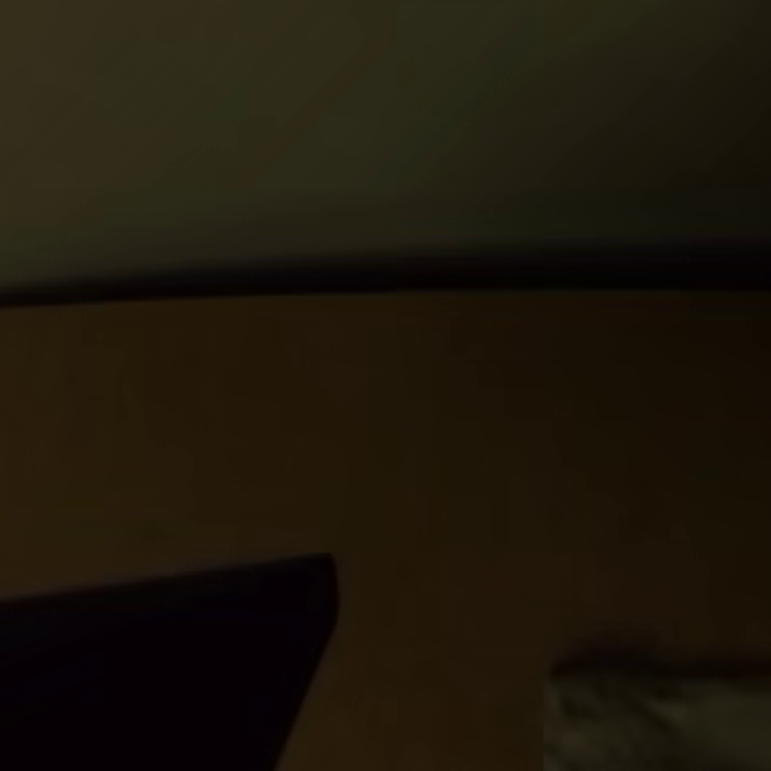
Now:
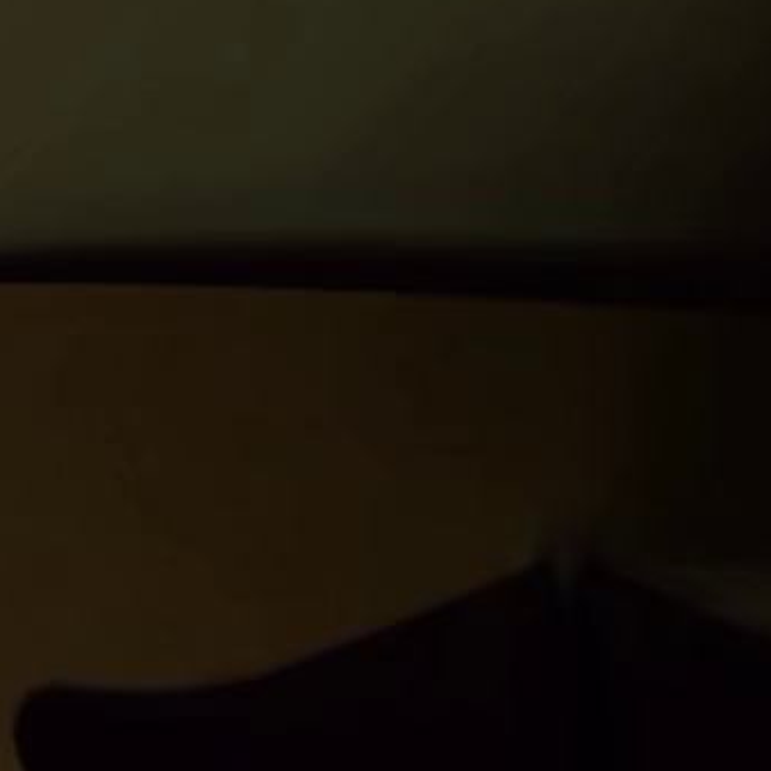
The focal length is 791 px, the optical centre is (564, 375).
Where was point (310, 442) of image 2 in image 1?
[359, 409]
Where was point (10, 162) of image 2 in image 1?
[95, 204]
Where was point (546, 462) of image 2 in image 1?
[546, 412]
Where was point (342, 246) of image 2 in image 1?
[375, 261]
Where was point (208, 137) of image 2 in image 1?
[265, 177]
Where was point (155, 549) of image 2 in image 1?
[235, 501]
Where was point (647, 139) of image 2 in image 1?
[610, 158]
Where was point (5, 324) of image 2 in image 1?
[95, 337]
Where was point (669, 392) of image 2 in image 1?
[641, 354]
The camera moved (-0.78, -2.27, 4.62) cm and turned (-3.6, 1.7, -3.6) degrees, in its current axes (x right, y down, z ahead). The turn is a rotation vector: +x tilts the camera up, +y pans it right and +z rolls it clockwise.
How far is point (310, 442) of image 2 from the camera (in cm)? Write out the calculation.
Same point in image 1: (359, 409)
Lens distortion: too large to triangulate
Depth ≈ 16.8 cm
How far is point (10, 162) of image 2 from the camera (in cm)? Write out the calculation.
Same point in image 1: (95, 204)
Lens distortion: too large to triangulate
Depth ≈ 16.9 cm
